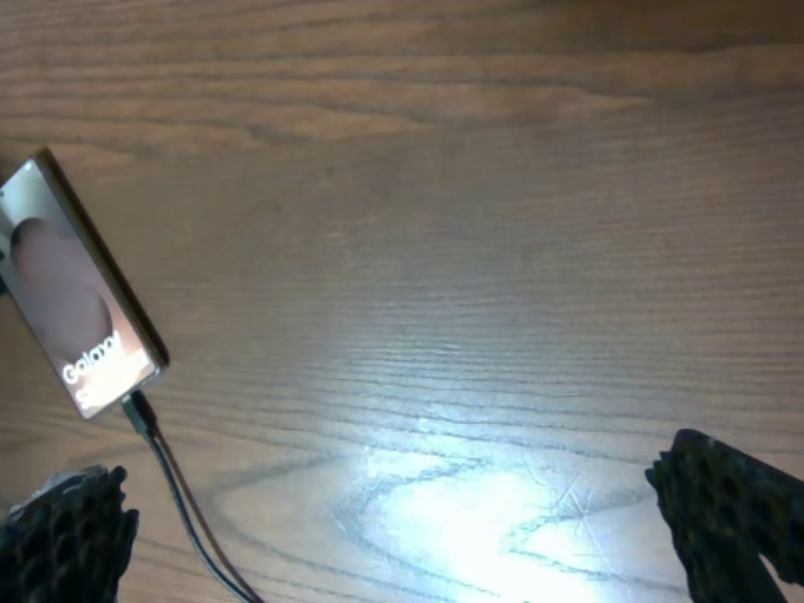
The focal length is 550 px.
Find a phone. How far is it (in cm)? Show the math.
Location: (62, 278)
Opposite edges: (6, 183), (128, 393)
Apparent size = sqrt((128 - 6)^2 + (393 - 183)^2) = 243 px
True size: about 16.0 cm
Depth = focal length * true size / apparent size = 550 * 16.0 / 243 = 36.2 cm
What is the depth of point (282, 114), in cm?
30.5
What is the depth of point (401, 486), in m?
0.309
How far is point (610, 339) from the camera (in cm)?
26.9
